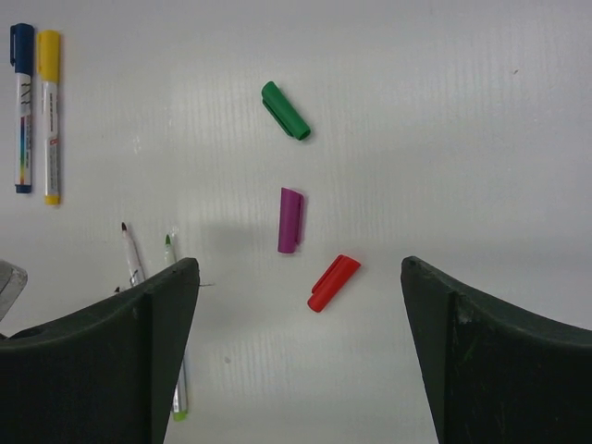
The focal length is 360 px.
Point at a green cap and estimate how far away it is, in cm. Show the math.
Location: (276, 102)
Endpoints: (263, 87), (304, 138)
Apparent span = √((304 - 263)² + (138 - 87)²) = 65 px
Real span ≈ 4.3 cm
Distance = focal length · real span / apparent span = 360 · 4.3 / 65 = 23.8 cm
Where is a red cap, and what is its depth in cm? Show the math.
Location: (344, 265)
Endpoints: (309, 307), (351, 258)
Apparent span = √((351 - 309)² + (307 - 258)²) = 65 px
Real span ≈ 4.1 cm
Distance = focal length · real span / apparent span = 360 · 4.1 / 65 = 22.7 cm
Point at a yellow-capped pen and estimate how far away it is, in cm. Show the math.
Location: (48, 39)
Endpoints: (48, 30), (48, 204)
Apparent span = 204 - 30 = 174 px
Real span ≈ 13.9 cm
Distance = focal length · real span / apparent span = 360 · 13.9 / 174 = 28.8 cm
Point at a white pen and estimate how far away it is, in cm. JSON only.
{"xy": [136, 273], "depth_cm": 27.0}
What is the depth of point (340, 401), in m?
0.233
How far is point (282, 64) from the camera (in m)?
0.239
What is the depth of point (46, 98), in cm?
28.9
